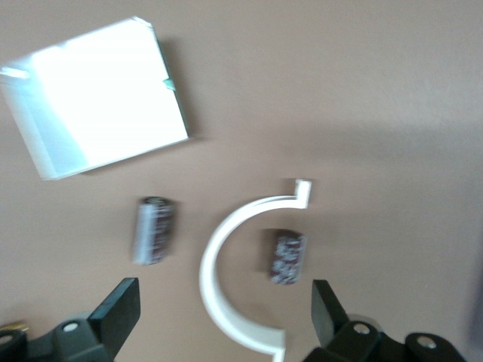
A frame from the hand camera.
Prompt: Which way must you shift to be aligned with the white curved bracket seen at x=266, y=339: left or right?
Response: My answer: right.

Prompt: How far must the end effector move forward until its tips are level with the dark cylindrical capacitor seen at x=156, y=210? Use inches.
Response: 4.3 in along the approach axis.

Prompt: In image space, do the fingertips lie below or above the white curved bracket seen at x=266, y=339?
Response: In the camera image, the fingertips are above the white curved bracket seen at x=266, y=339.

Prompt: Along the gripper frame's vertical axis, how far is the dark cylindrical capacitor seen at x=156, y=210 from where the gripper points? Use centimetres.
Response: Move the gripper 2.8 cm up.

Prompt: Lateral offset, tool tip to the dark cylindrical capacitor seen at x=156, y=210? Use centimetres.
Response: It comes to 7.1 cm left.

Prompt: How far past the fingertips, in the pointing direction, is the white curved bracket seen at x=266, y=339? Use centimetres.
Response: It's 13.2 cm.

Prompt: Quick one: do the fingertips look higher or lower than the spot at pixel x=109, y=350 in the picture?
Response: In the picture, the fingertips appear higher than the spot at pixel x=109, y=350.

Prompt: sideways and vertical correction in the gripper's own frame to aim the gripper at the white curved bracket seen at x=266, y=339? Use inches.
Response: The gripper should go 1.3 in right and 4.5 in down.

